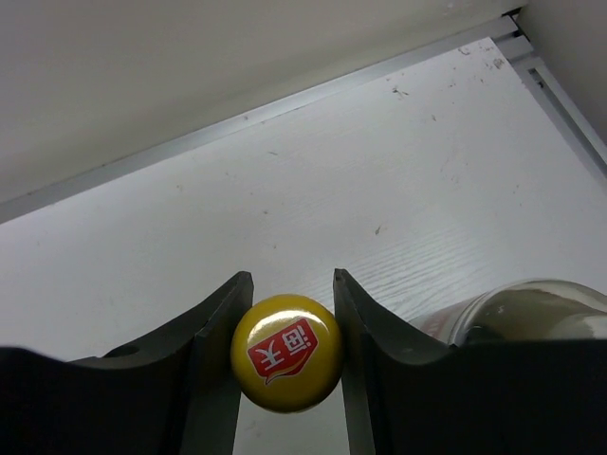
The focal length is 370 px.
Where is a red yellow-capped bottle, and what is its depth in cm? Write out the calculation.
Pixel: (287, 351)
Opposite edges: (286, 295), (286, 411)
Apparent span = 411 - 295 = 116 px
Actual span: about 3.0 cm
Depth = focal length * actual span / apparent span = 370 * 3.0 / 116 = 9.6 cm
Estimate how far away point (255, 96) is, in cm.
35.1
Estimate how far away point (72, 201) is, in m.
0.337
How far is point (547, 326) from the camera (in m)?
0.112
